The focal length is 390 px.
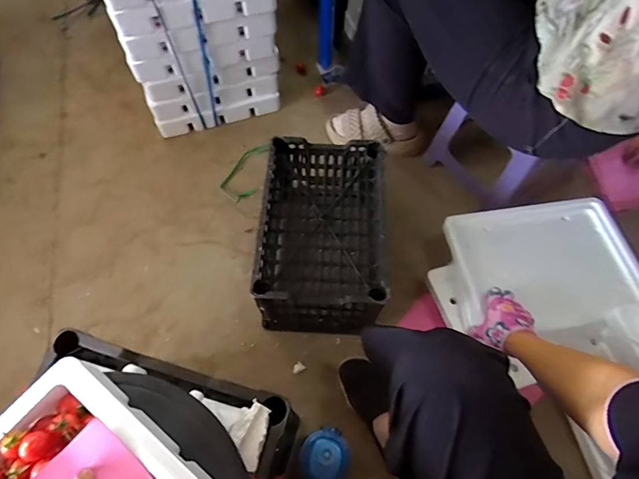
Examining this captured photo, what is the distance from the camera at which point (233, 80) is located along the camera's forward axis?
1061 millimetres

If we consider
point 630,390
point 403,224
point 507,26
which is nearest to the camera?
point 630,390

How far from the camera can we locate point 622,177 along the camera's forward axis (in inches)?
39.32

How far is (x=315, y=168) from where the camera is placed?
0.882 meters

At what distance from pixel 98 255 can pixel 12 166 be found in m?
0.440

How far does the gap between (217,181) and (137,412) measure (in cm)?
68.6

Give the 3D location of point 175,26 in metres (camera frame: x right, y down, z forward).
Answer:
(-0.322, -0.476, 0.870)

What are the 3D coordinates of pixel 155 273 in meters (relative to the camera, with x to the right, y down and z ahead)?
(-0.388, 0.080, 0.923)

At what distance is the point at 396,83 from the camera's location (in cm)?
94.5

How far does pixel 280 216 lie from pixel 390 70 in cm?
45.6

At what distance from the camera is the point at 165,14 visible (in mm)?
839

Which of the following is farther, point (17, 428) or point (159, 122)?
point (159, 122)

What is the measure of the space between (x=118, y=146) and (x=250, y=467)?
98.2 centimetres

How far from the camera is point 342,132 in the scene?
1.087 meters

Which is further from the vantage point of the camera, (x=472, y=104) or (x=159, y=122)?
(x=159, y=122)

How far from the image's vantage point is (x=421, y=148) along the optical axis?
1065 mm

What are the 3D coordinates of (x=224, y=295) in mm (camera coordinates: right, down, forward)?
(-219, 131, 901)

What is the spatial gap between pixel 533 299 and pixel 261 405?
620mm

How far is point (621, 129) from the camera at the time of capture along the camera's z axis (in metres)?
0.649

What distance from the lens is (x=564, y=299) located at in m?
0.817

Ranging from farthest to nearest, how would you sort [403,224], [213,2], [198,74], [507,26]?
[403,224] > [198,74] > [213,2] > [507,26]

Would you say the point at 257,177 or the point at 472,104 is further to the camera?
the point at 257,177

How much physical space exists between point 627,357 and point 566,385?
0.661 feet
